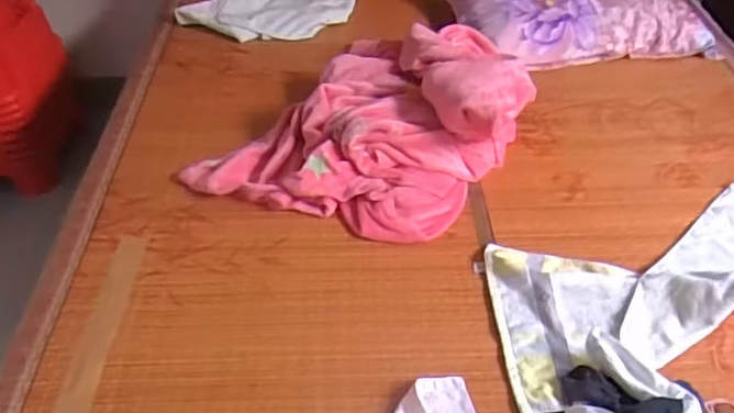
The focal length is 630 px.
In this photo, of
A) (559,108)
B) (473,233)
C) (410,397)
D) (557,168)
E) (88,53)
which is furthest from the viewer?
(88,53)

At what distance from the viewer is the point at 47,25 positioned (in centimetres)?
187.5

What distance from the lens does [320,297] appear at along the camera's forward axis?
1.00 m

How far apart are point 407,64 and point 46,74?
1.19 metres

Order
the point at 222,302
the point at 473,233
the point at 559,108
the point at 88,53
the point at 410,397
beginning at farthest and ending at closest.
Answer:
the point at 88,53
the point at 559,108
the point at 473,233
the point at 222,302
the point at 410,397

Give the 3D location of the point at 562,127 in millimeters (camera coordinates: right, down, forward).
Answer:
(420, -169, 1352)

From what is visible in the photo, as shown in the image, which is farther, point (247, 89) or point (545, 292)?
point (247, 89)

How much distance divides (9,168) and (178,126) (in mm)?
818

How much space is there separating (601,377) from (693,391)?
0.13 m

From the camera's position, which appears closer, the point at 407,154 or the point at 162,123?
the point at 407,154

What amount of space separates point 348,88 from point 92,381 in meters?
0.71

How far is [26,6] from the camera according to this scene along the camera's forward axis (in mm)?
1796

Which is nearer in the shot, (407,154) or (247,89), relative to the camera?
(407,154)

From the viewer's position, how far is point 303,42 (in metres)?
1.61

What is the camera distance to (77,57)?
1987mm

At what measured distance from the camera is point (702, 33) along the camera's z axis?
1.57 m

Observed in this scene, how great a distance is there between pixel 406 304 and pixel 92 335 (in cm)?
47.5

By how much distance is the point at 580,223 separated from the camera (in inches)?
46.08

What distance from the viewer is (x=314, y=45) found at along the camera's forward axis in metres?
1.64

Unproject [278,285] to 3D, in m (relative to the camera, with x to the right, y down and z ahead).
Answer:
(-0.144, 0.128, 1.021)

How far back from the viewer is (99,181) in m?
1.18

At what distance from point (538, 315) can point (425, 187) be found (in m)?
0.32

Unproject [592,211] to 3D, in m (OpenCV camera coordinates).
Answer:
(0.428, 0.009, 1.191)
